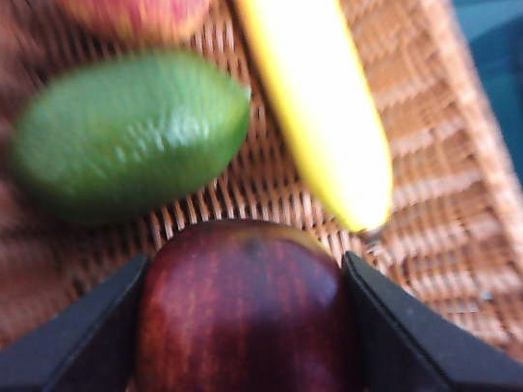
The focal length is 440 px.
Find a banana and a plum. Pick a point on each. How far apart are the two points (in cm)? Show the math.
Banana: at (313, 75), depth ≈ 17.1 cm
Plum: at (246, 311), depth ≈ 9.2 cm
Difference across the image ≈ 7.0 cm
Depth difference = 17.1 - 9.2 = 7.9 cm
Distance = √(difference across the image² + depth difference²) = √(7.0² + 7.9²) = 10.6 cm
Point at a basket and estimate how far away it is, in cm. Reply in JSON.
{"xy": [451, 170], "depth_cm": 17.3}
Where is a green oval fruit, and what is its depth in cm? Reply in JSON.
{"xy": [129, 132], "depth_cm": 13.6}
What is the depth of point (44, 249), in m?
0.158
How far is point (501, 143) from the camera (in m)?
0.242
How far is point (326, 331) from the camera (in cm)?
9.5
